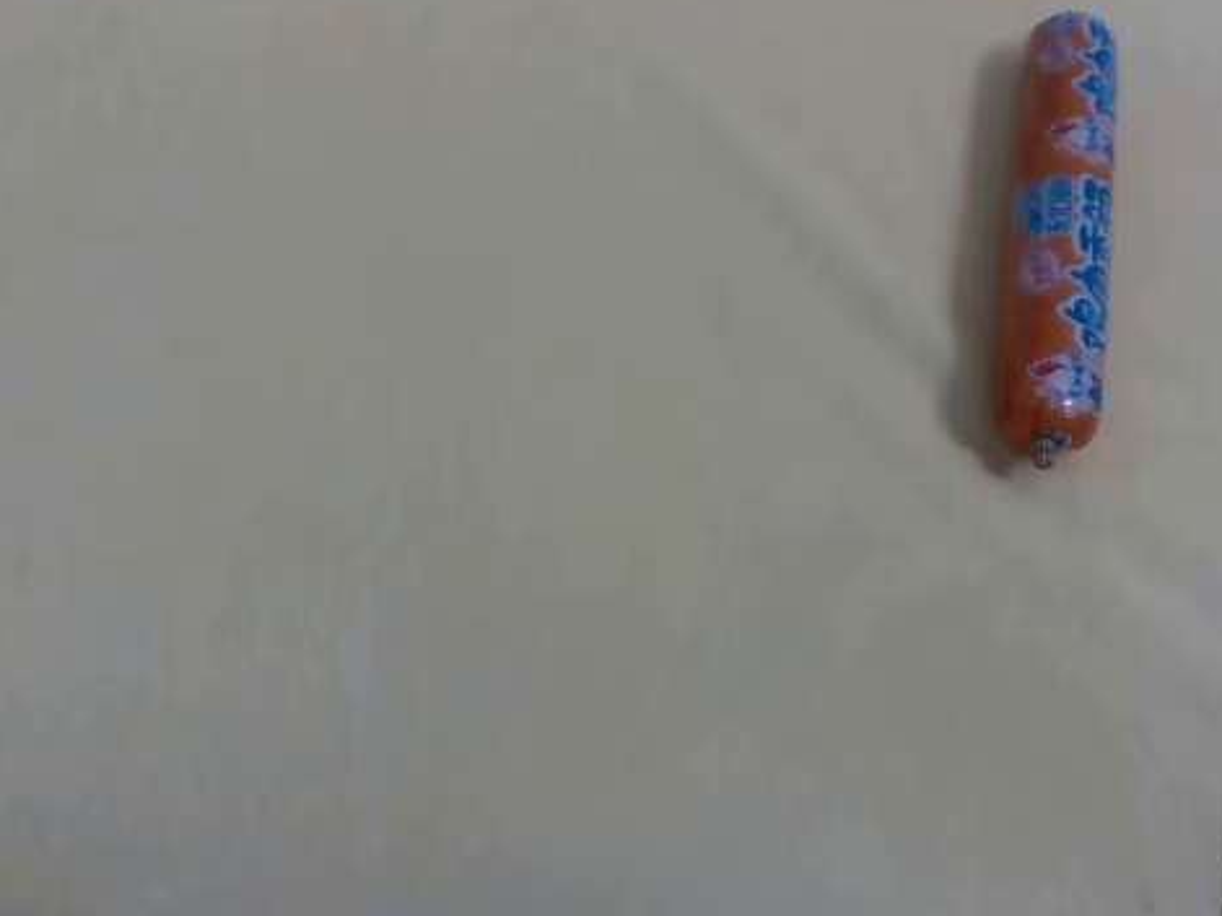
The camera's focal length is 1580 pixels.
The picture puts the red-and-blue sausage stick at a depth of 43.6 cm.
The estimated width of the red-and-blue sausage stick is 2.7 cm.
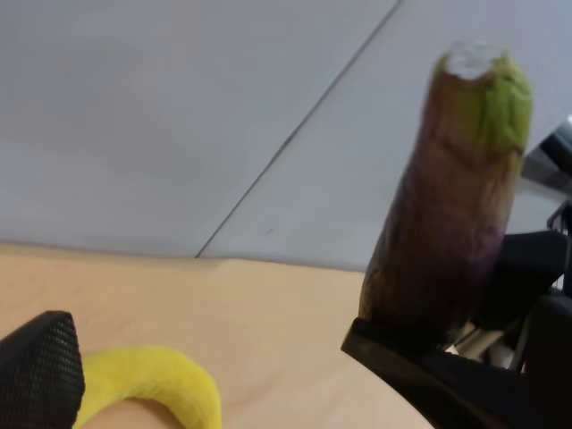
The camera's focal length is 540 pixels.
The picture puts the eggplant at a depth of 16.1 cm.
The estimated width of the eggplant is 3.3 cm.
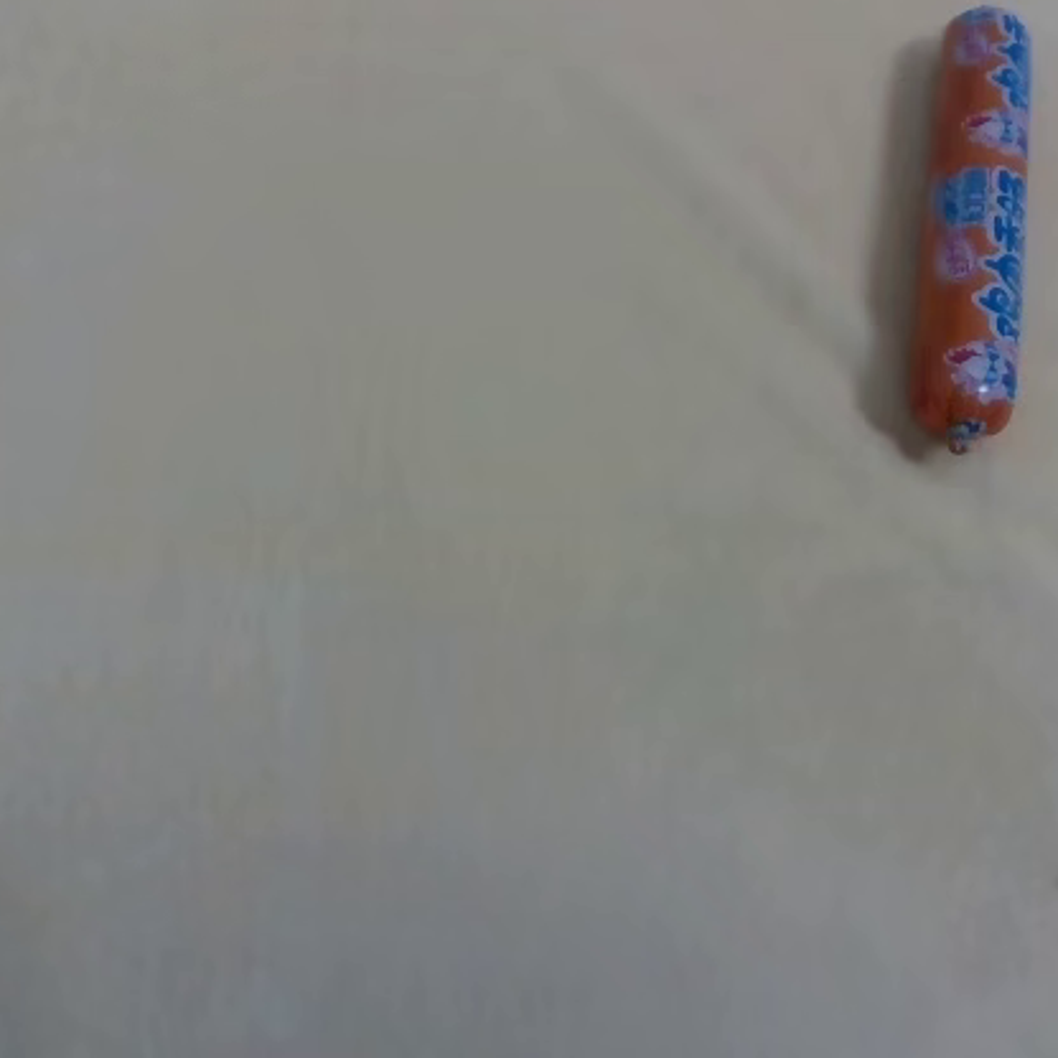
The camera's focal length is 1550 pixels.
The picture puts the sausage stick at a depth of 43.6 cm.
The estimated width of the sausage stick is 2.7 cm.
